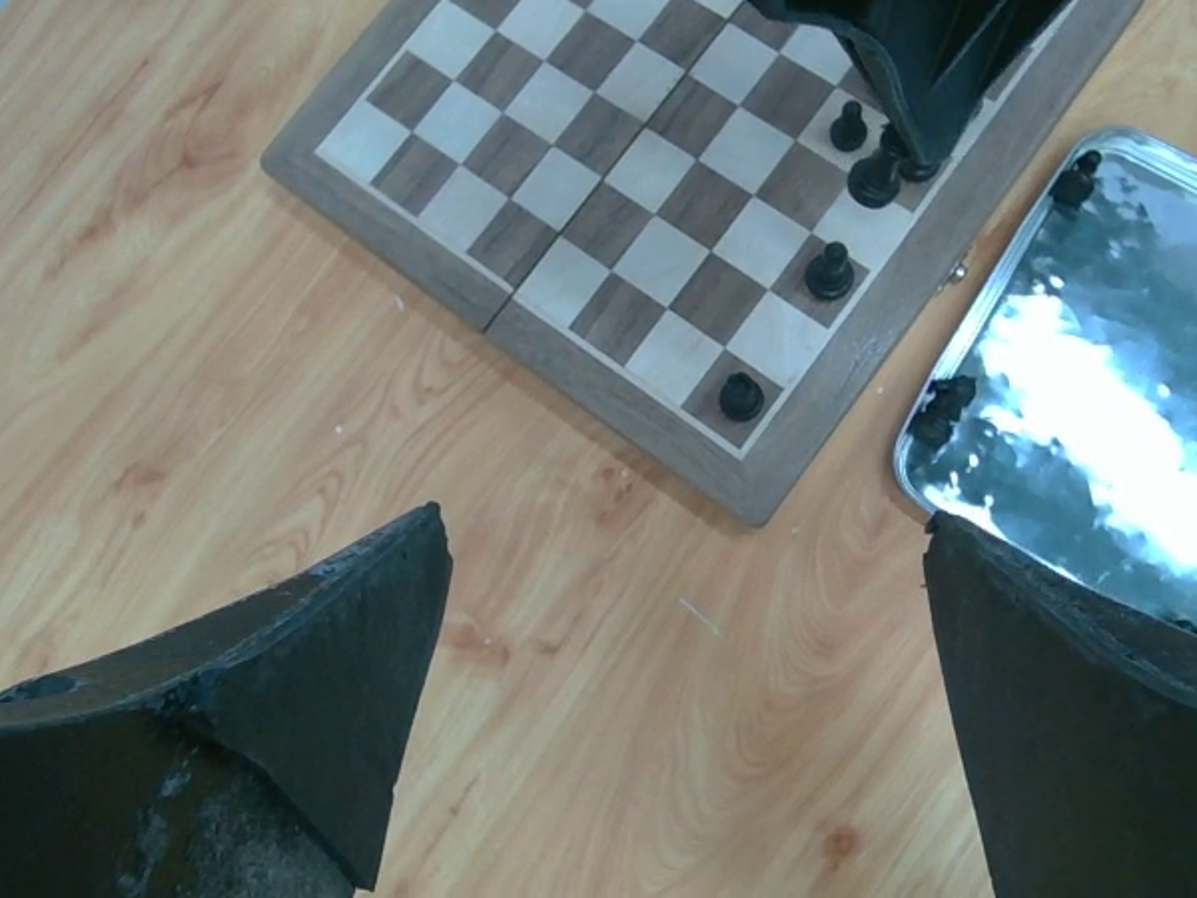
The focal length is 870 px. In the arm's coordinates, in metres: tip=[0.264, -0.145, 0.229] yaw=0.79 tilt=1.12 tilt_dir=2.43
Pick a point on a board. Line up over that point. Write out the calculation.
Board: pixel (631, 160)
Spot straight below the gripper: (760, 583)
Offset right in the picture ~ -0.052 m
Offset up in the picture ~ 0.179 m
Picture right, in the arm's axes = (cos(yaw), sin(yaw)) = (cos(0.79), sin(0.79)) = (0.704, 0.710)
Picture up, in the arm's axes = (-sin(yaw), cos(yaw)) = (-0.710, 0.704)
Move = offset right * picture right + offset up * picture up = -0.052 * (0.704, 0.710) + 0.179 * (-0.710, 0.704) = (-0.164, 0.089) m
New position = tip + move = (0.264, -0.145) + (-0.164, 0.089) = (0.100, -0.056) m
Length of the move = sqrt((-0.164)**2 + 0.089**2) = 0.187 m
Lined up already (within 0.02 m)? 0.187 >= 0.02, so no
